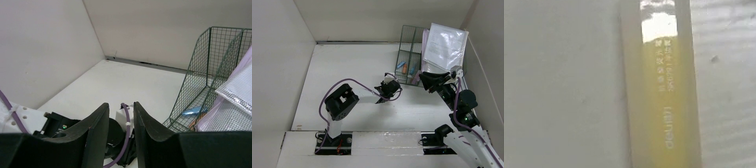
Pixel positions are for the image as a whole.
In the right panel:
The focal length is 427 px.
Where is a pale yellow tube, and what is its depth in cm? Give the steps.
Location: (659, 73)
Opposite edges: (630, 156), (701, 149)
Span in the image = √((701 - 630)² + (156 - 149)²) = 71 px
Real span ≈ 2.4 cm
Distance = focal length × real span / span in the image = 427 × 2.4 / 71 = 14.4 cm
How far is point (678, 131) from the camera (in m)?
0.14
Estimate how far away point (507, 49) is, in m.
0.15
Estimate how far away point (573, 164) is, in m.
0.15
